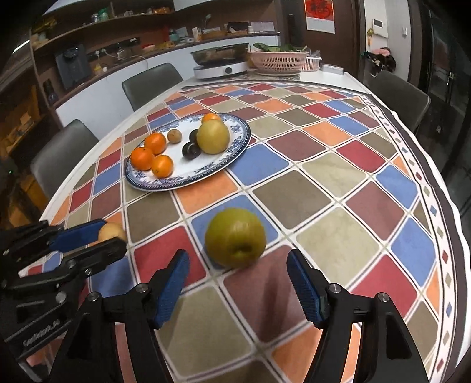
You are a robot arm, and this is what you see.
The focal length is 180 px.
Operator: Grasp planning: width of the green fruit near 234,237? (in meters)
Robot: Roughly 0.047 meters.
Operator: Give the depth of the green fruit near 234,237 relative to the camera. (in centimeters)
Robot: It's 12.5 centimeters away.
